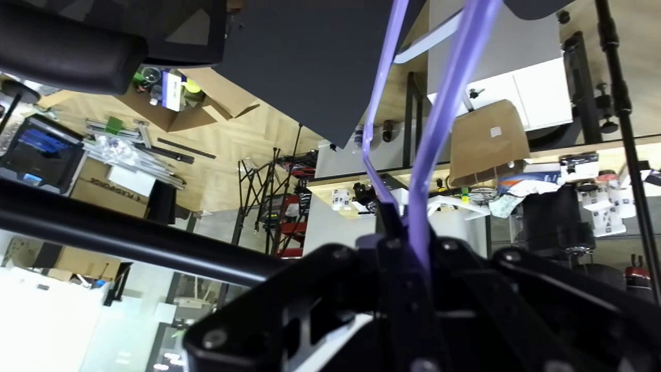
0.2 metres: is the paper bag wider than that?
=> yep
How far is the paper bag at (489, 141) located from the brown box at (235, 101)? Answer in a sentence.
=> From the paper bag at (489, 141) to the brown box at (235, 101) it is 1.29 metres.
